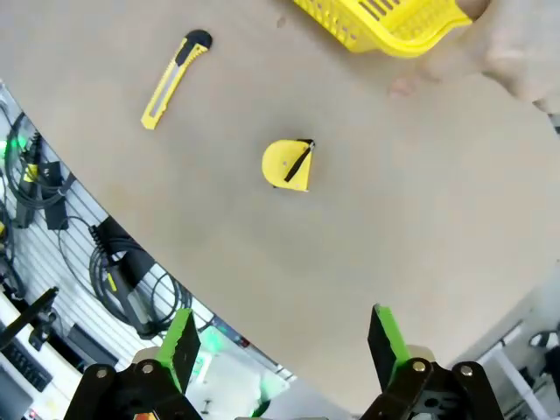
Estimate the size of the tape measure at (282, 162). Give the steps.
Actual span: about 5.8 cm
Endpoints: (261, 159), (310, 166)
Span in pixels = sqrt((310 - 261)^2 + (166 - 159)^2) = 49 px
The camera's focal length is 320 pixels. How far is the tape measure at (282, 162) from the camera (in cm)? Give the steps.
Depth = focal length * actual span / span in pixels = 320 * 5.8 / 49 = 37.9 cm
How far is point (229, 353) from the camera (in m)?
0.627
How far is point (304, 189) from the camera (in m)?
0.384
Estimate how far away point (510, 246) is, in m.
0.413
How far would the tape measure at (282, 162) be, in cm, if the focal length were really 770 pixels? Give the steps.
Depth = focal length * actual span / span in pixels = 770 * 5.8 / 49 = 91.1 cm
